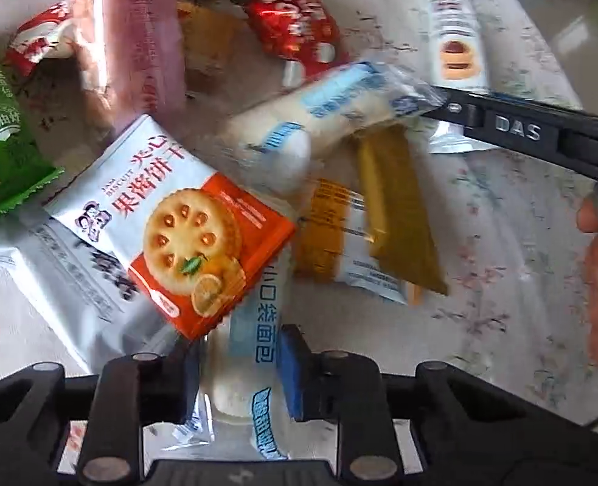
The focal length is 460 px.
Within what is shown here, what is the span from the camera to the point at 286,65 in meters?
0.226

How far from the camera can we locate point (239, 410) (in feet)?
0.500

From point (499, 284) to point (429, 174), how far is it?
7.7 cm

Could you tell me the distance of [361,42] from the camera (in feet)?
0.851

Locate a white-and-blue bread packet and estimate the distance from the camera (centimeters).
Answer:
[267, 305], 15.5 centimeters

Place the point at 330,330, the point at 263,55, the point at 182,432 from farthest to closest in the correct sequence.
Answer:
the point at 263,55 → the point at 330,330 → the point at 182,432

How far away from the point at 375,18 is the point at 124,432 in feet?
0.935

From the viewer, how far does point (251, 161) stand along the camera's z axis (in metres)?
0.188

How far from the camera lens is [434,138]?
25.4cm

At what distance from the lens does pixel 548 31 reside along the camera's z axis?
1.130 m

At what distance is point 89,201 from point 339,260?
0.110 meters

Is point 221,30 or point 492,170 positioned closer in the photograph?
point 221,30

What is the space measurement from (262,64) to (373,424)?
0.193 meters

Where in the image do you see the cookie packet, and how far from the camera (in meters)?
[453,44], 0.280 meters

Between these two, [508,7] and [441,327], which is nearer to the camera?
[441,327]

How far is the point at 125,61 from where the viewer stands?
0.483ft

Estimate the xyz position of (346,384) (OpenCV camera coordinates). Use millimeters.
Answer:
(10, 29, 91)

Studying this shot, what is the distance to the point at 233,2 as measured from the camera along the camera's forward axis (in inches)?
8.47

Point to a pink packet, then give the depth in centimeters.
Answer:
[134, 31], 14.7 centimeters

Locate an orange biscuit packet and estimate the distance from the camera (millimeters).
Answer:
[182,226], 141 millimeters

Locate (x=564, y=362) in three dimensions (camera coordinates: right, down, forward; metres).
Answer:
(0.181, 0.080, 0.260)
